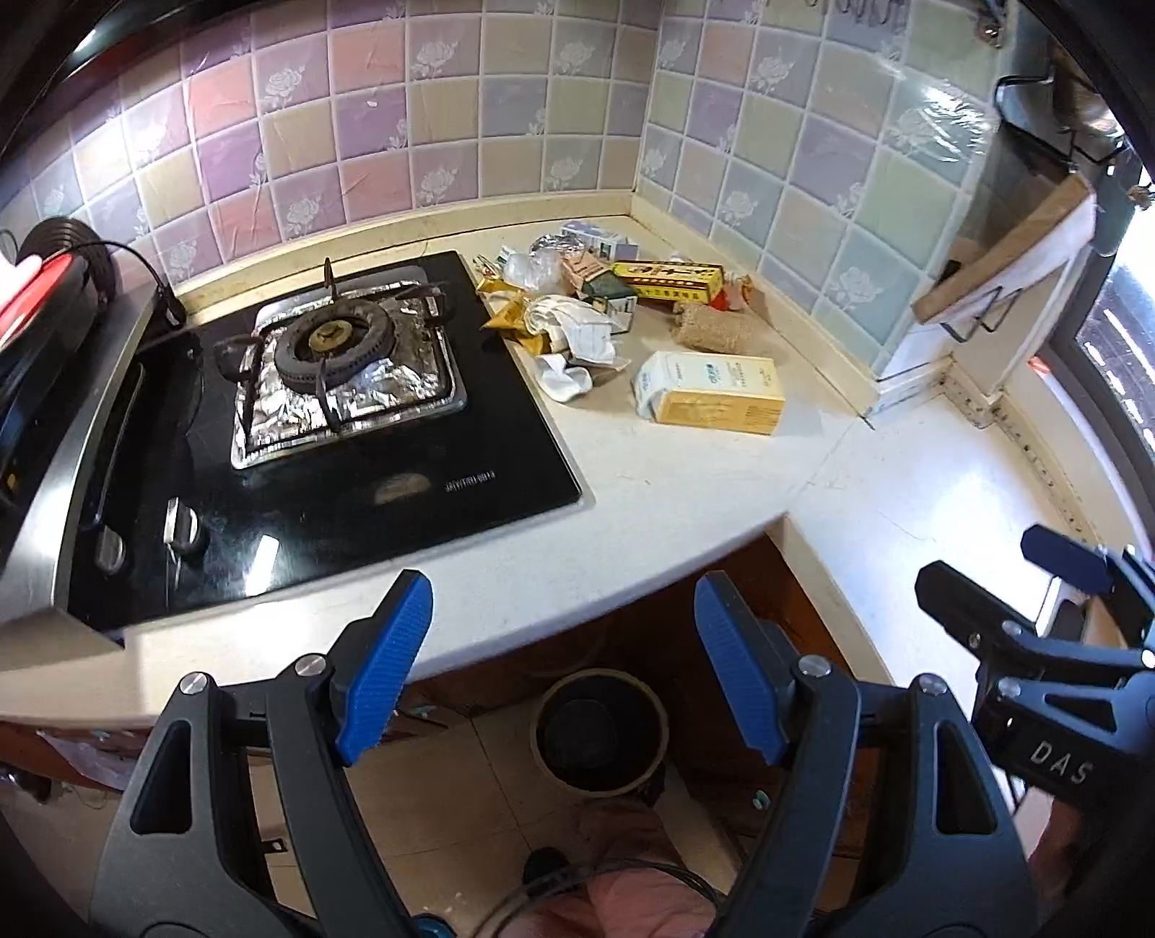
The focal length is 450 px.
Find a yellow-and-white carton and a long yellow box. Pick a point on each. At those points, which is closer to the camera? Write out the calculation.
Yellow-and-white carton: at (712, 390), depth ≈ 38.0 cm
Long yellow box: at (668, 277), depth ≈ 47.3 cm
Comparison: 38.0 < 47.3
Answer: yellow-and-white carton
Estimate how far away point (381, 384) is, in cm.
38.3
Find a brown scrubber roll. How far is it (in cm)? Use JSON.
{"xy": [712, 328], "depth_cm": 44.1}
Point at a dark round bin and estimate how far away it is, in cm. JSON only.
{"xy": [599, 732], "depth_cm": 85.0}
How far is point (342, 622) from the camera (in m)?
0.27
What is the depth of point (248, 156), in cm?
36.7
